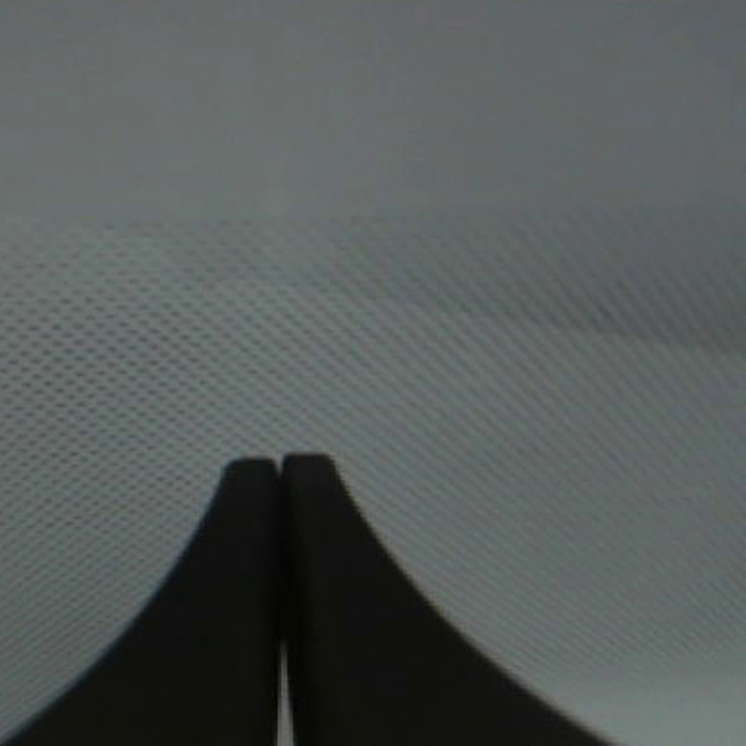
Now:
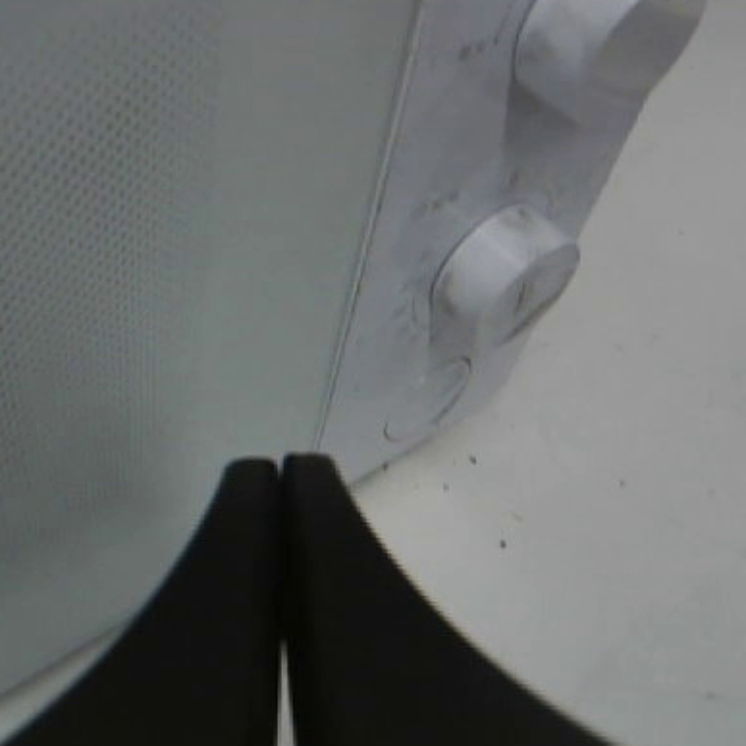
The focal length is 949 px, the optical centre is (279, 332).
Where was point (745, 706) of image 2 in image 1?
out of view
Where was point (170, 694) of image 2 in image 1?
on the gripper
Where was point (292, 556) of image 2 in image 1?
on the gripper
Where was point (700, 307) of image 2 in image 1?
out of view
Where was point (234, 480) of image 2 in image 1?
on the gripper
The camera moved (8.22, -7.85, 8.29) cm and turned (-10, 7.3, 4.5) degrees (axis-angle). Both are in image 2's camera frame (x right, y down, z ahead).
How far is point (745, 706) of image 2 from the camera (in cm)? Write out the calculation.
In image 1: out of view, so can't triangulate
Depth by eye ≈ 28.8 cm
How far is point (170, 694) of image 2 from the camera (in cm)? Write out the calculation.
In image 1: it moves with the camera, so can't triangulate
Depth by eye ≈ 7.0 cm
